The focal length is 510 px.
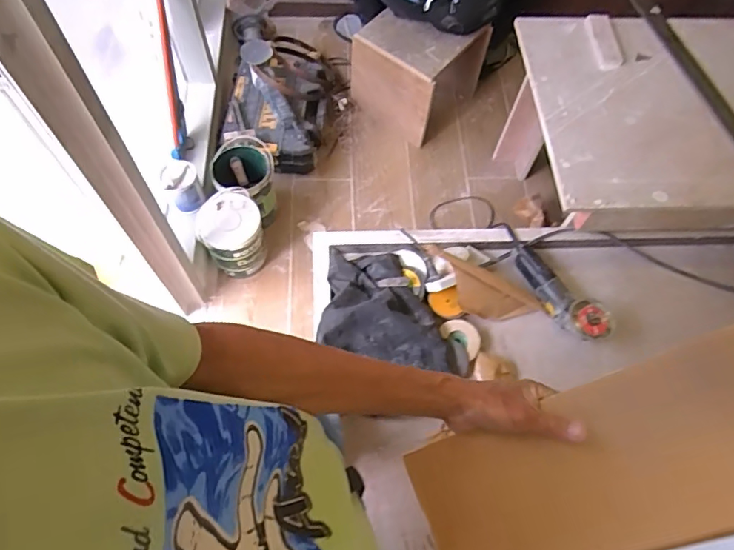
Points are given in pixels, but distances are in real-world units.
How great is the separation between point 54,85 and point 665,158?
125.5cm

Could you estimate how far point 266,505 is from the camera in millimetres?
367

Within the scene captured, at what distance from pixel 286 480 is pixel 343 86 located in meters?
1.82

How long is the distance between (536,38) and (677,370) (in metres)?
1.13

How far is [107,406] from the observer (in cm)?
22.6

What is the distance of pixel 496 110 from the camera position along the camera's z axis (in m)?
2.04

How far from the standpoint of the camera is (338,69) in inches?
81.23

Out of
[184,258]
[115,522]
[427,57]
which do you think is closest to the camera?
[115,522]

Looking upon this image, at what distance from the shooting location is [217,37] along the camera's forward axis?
6.373 feet

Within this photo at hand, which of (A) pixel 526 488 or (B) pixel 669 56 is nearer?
(A) pixel 526 488

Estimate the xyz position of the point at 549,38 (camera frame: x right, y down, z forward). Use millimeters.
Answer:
(484, -627, 1352)

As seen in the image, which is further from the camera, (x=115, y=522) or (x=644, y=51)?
(x=644, y=51)

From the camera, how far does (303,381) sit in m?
0.45

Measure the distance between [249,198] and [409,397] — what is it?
1105 mm

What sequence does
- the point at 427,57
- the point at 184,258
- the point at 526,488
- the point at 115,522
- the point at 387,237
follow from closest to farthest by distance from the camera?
1. the point at 115,522
2. the point at 526,488
3. the point at 387,237
4. the point at 184,258
5. the point at 427,57

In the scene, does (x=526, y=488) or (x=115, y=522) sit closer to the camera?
(x=115, y=522)

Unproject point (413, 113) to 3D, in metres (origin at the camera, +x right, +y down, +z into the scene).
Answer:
(0.161, -0.558, 1.770)

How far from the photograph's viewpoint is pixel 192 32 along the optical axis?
160.6 centimetres

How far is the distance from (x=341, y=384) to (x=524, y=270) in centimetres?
85.8

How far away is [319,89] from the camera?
185.1cm

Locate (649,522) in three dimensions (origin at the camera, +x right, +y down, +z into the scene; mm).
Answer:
(256, 225, 467)

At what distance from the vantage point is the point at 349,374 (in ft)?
1.56

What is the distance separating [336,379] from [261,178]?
1204mm
